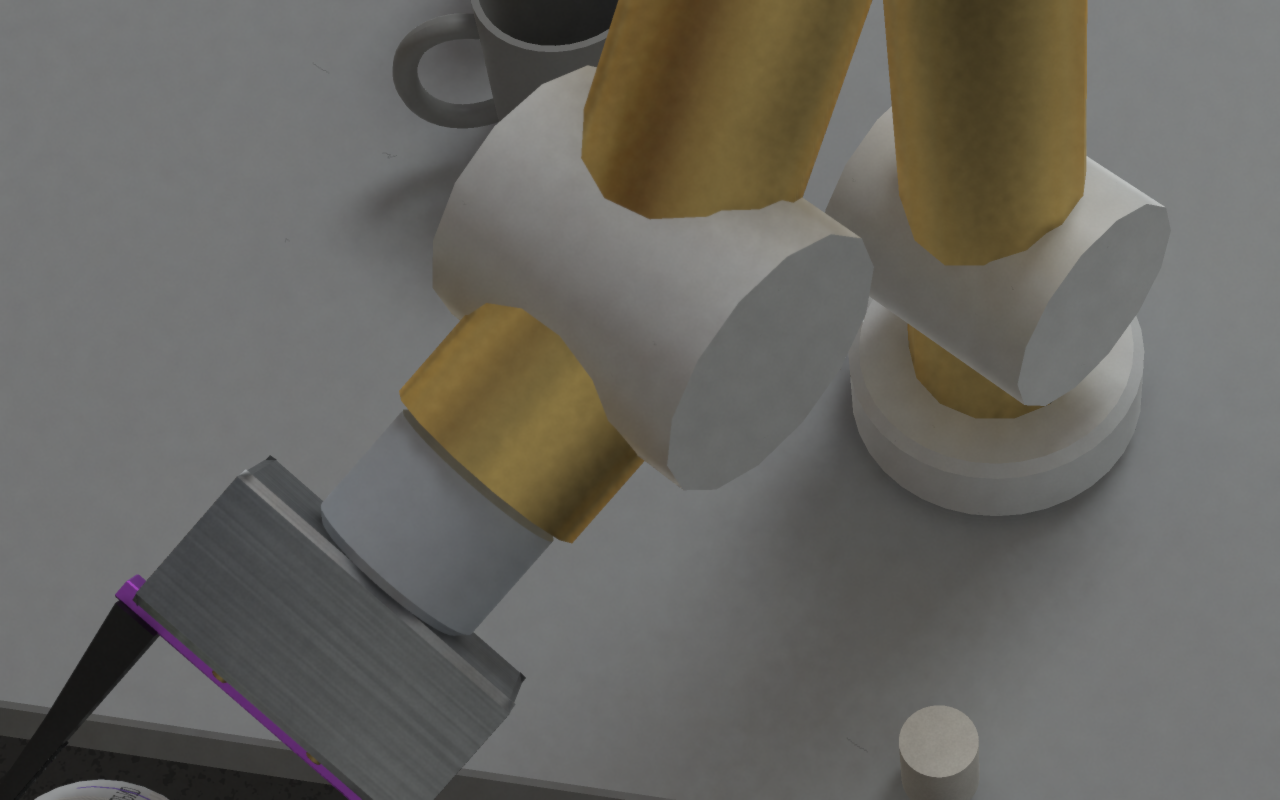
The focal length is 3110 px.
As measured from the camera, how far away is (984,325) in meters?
1.054

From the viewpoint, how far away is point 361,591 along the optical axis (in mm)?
842

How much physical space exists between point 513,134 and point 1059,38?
0.668ft

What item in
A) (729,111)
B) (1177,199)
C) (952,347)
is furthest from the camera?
(1177,199)

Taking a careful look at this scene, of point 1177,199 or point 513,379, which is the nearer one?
point 513,379

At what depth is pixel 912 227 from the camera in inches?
41.68

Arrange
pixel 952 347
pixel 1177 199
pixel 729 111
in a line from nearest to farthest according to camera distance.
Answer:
pixel 729 111, pixel 952 347, pixel 1177 199

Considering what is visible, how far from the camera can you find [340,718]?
0.844 m

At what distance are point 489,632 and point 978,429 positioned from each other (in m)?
0.194

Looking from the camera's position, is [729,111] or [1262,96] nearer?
[729,111]

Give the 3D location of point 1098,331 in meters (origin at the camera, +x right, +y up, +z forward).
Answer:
(0.160, 0.024, 1.089)

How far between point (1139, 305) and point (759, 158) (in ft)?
1.069

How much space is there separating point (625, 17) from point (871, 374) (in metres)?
0.354

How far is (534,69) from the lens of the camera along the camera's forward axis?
1.179 m

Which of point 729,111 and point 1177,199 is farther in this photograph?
point 1177,199

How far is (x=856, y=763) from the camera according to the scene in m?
1.104

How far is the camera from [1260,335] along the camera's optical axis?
118.2cm

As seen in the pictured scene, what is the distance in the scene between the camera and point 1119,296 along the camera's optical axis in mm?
1085

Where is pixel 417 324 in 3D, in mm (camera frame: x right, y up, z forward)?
(-87, 30, 1223)

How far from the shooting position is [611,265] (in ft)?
2.687

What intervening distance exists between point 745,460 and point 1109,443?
307mm

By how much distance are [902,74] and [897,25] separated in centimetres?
2.4

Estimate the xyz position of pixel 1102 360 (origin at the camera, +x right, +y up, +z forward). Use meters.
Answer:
(0.170, 0.014, 1.142)
